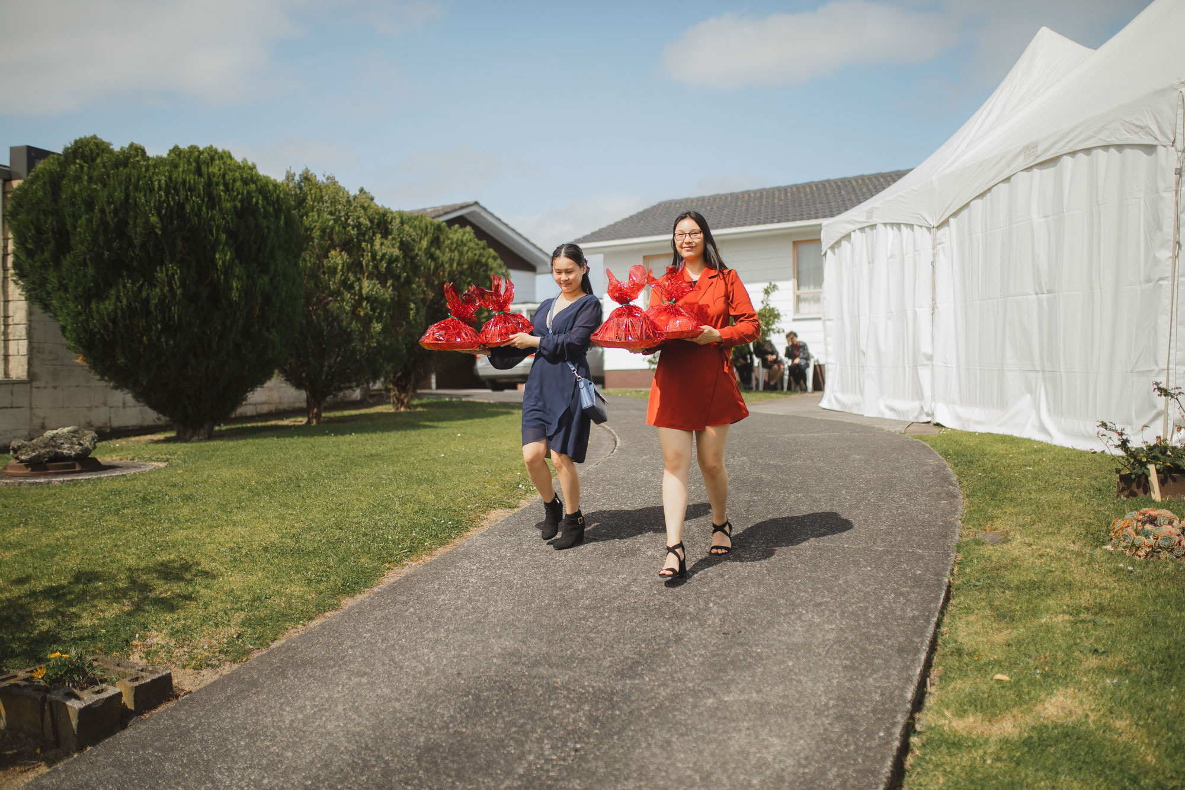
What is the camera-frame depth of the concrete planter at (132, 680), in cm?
340.8
